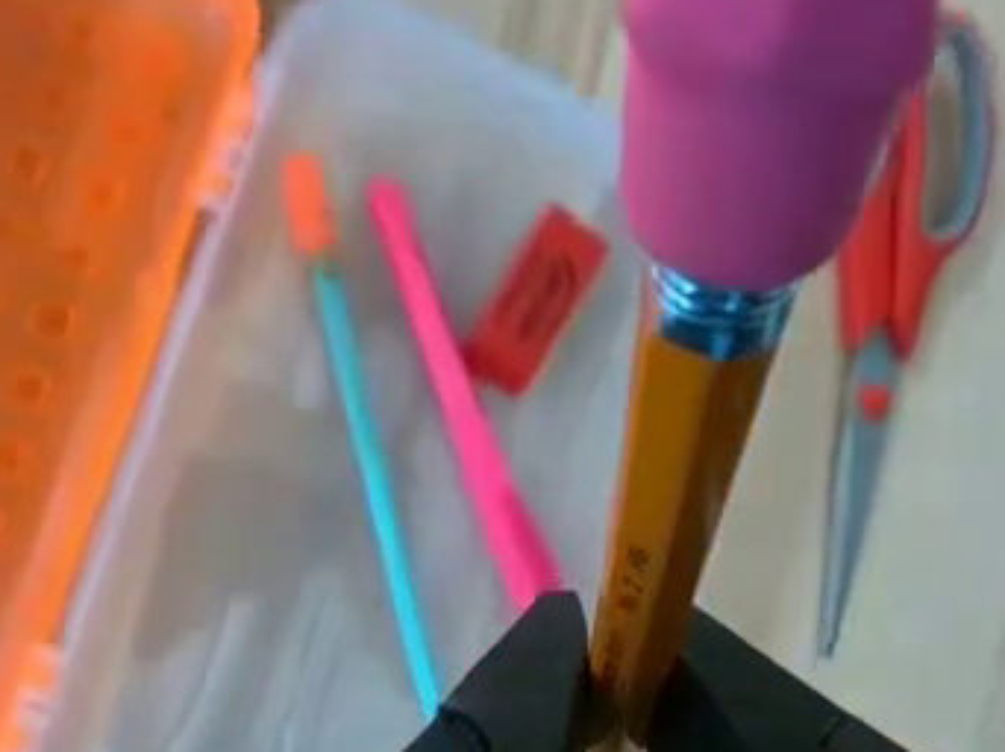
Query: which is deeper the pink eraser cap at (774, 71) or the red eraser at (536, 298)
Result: red eraser
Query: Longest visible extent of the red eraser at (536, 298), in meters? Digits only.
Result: 0.051
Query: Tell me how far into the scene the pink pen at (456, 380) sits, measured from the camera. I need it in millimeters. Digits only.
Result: 252
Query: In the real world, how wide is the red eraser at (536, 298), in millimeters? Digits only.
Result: 21
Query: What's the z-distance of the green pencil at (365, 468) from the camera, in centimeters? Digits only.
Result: 25.5
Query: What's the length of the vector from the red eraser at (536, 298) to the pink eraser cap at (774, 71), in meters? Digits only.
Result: 0.214
